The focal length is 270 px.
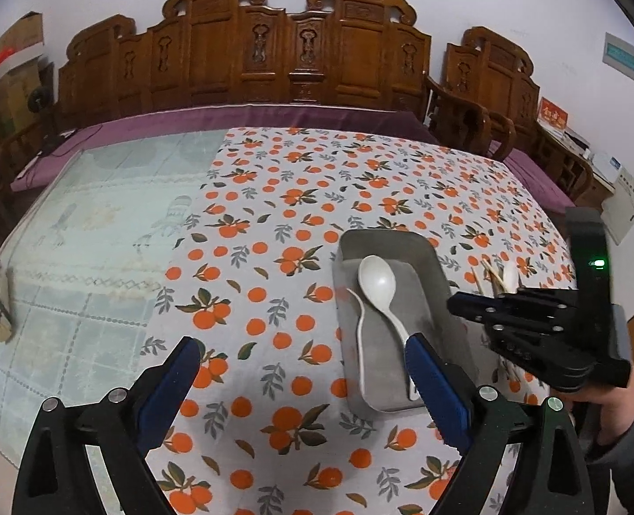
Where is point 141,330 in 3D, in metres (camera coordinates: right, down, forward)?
(-0.207, 0.086, 0.265)

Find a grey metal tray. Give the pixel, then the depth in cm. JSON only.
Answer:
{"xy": [392, 239], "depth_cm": 33.5}

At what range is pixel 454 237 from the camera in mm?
418

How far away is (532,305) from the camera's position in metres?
0.182

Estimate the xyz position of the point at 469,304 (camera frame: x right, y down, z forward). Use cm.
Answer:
(13.4, 4.0, 20.8)

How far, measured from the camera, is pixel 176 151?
53.5 centimetres

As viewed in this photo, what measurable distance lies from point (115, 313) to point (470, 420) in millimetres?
370

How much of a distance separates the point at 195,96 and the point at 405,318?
132.9cm

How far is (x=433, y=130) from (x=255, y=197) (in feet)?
3.193

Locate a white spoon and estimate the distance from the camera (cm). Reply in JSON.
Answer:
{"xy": [377, 278], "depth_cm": 31.4}

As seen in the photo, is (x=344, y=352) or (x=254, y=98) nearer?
(x=344, y=352)

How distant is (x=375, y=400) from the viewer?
0.793 feet

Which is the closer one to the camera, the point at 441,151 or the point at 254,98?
the point at 441,151

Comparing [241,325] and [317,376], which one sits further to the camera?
[241,325]

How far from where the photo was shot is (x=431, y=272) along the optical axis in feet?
1.048

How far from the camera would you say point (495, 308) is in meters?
0.189

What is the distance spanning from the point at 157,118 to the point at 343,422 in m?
1.338

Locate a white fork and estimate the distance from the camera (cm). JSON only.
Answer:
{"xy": [359, 341], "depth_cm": 27.1}

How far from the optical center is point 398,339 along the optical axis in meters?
0.288

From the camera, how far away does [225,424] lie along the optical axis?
212 millimetres
